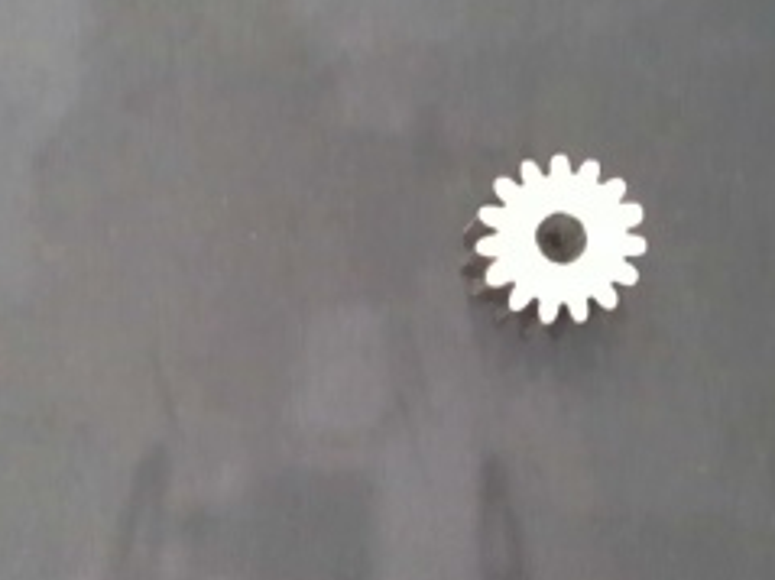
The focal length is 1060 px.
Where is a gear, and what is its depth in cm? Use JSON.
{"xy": [556, 244], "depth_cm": 33.4}
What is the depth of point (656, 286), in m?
0.34
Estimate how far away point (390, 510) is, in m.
0.33
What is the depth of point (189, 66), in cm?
34.3
